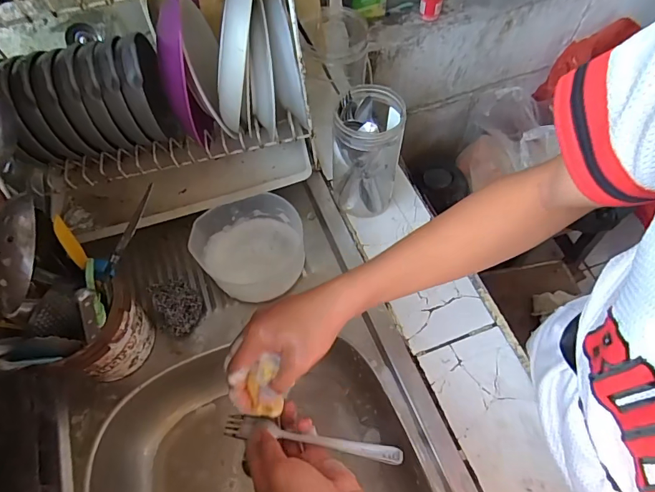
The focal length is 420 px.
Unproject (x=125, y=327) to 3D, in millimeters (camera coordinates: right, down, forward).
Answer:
(-234, 94, 477)

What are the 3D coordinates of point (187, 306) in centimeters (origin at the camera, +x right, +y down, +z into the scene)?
(-18.9, 8.2, 55.7)

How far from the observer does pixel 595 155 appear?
1.019ft

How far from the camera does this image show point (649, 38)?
0.864 ft

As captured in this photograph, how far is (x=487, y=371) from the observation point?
0.52m

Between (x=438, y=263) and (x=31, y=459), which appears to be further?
(x=31, y=459)

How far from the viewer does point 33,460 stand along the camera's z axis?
0.48 metres

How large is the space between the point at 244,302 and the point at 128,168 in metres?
0.30

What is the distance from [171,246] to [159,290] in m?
0.10

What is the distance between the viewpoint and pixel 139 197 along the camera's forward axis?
2.138ft

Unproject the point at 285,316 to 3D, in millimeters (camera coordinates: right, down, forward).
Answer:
(-38, 62, 368)

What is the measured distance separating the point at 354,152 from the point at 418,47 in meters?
0.51

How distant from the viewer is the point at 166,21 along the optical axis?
0.50 metres

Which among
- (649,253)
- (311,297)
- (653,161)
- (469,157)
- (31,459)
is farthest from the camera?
(469,157)

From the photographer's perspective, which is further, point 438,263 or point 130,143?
point 130,143

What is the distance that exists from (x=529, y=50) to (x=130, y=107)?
93.8 cm

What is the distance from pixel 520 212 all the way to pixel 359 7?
672 millimetres

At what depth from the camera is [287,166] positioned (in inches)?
25.64

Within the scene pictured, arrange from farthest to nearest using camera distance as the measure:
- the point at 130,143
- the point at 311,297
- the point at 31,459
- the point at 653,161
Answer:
the point at 130,143 → the point at 31,459 → the point at 311,297 → the point at 653,161

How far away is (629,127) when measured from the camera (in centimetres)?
27.6

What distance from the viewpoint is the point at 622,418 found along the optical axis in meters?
0.29

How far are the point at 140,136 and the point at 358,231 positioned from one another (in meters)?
0.34
